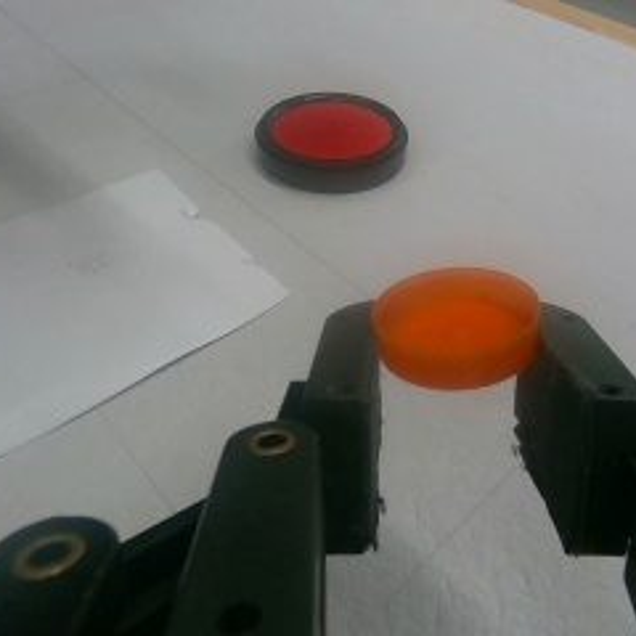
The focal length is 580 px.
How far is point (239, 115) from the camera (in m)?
0.290
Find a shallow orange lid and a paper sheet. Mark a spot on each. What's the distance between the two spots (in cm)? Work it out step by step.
Shallow orange lid: at (457, 316), depth ≈ 10.8 cm
Paper sheet: at (9, 324), depth ≈ 18.7 cm
Gap in the image plane ≈ 13.8 cm
Depth gap = 18.7 - 10.8 = 7.9 cm
Straight-line distance = √(gap in the image plane² + depth gap²) = √(13.8² + 7.9²) = 15.9 cm
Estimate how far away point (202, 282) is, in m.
0.206
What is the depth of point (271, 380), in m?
0.179
